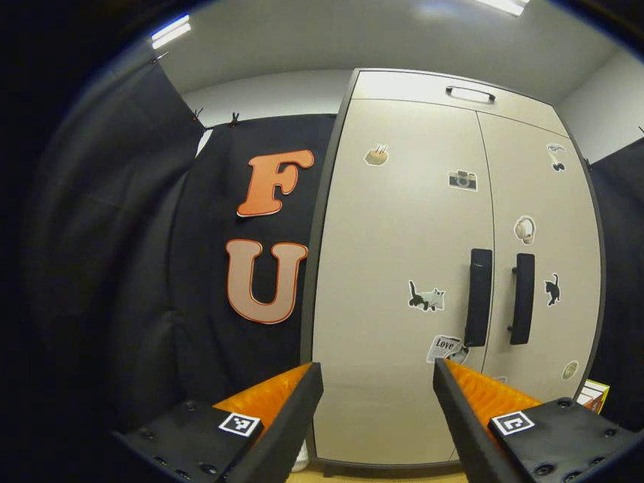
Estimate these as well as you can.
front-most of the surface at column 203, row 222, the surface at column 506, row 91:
surface at column 506, row 91
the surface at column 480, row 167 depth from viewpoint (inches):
12.4
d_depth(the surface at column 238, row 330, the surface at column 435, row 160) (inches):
20.8
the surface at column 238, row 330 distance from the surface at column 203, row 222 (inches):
20.8
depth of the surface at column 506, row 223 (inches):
11.1
